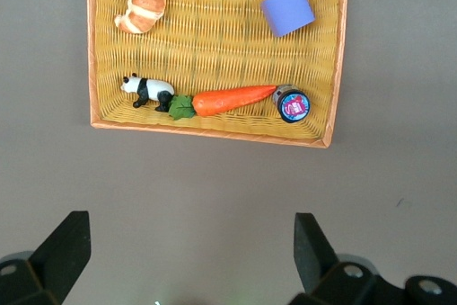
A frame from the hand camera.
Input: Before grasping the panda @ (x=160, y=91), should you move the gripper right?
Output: No.
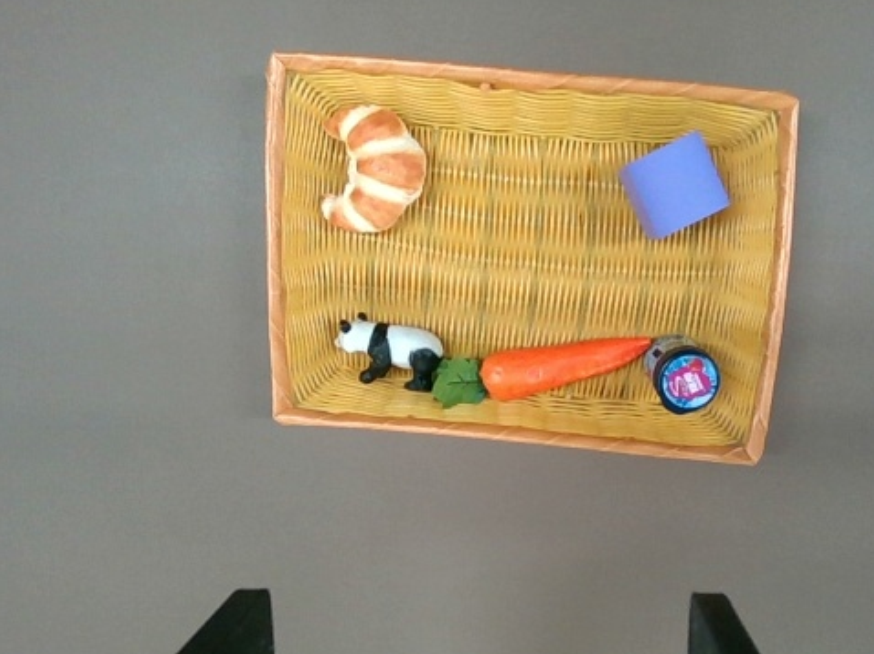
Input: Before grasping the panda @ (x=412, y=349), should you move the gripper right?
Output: No.
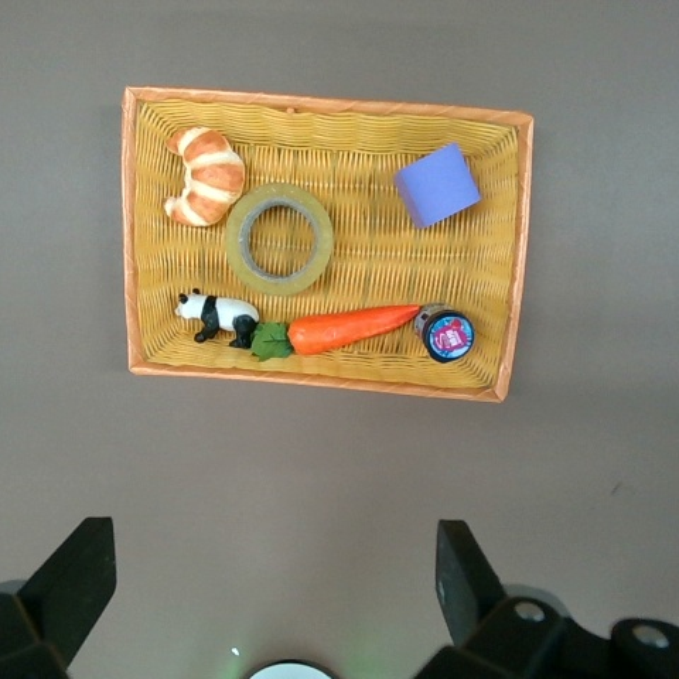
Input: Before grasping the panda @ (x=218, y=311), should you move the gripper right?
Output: No.
